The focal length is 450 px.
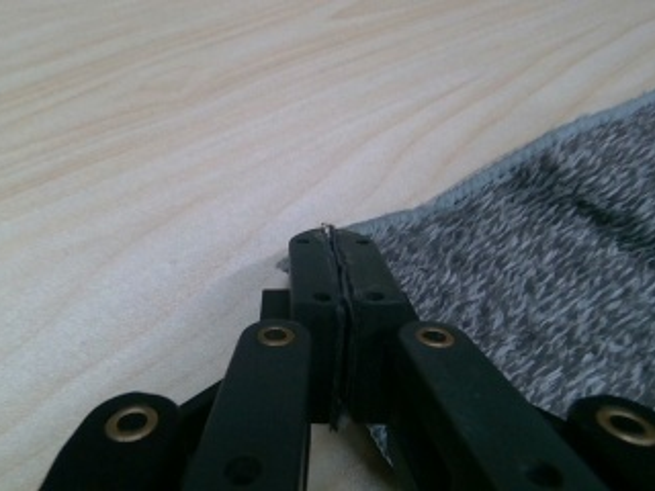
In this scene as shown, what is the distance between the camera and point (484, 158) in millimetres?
161

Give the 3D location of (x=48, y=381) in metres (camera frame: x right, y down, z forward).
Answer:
(-0.067, 0.033, 0.101)

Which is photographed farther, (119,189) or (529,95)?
(529,95)

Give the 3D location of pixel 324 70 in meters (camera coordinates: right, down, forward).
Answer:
(-0.001, -0.066, 0.169)

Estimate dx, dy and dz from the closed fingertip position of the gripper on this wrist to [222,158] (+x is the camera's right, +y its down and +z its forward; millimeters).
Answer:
(-34, -36, 28)

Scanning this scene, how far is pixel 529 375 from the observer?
3.92 inches

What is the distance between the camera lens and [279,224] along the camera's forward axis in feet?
0.44

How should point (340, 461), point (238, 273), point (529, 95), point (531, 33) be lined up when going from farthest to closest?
point (531, 33) → point (529, 95) → point (238, 273) → point (340, 461)

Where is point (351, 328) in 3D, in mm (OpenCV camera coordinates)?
(4, 15, 82)

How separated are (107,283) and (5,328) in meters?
0.03

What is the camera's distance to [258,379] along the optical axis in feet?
0.21

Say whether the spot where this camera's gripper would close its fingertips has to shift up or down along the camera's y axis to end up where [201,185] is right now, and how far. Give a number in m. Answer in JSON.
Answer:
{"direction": "up", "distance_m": 0.026}

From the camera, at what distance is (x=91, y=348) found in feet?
0.35

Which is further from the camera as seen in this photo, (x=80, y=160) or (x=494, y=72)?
(x=494, y=72)

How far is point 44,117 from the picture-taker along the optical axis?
0.14 metres

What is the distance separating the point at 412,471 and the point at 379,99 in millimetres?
132

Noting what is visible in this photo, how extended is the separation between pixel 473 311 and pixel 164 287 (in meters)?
0.08

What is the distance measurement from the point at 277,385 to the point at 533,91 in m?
0.17

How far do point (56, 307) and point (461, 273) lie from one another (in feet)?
0.34

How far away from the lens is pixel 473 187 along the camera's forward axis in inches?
5.79

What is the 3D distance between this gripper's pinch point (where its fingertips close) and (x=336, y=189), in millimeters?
39

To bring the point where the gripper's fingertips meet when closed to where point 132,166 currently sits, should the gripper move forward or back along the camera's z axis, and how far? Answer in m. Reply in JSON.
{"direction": "forward", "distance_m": 0.020}

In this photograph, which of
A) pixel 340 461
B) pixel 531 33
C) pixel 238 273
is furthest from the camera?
pixel 531 33

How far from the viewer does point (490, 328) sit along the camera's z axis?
0.10 m

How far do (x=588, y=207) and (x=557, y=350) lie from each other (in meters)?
0.06

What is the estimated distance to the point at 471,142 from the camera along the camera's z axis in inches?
6.43
